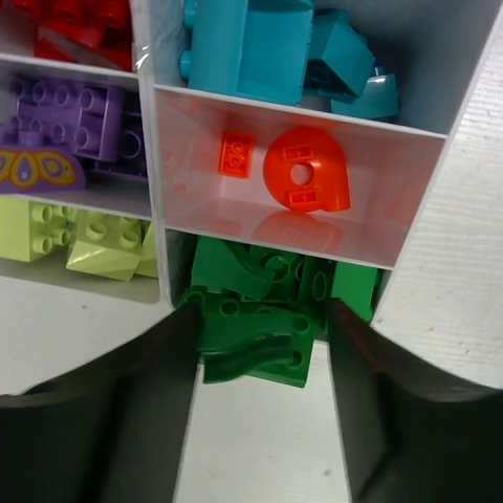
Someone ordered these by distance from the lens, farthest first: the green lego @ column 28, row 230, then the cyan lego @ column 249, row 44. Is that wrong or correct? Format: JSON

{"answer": "correct"}

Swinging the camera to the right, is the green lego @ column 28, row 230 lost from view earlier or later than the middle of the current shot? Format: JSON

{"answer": "earlier"}

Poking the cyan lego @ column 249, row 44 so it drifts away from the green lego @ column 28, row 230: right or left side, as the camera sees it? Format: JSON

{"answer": "left"}

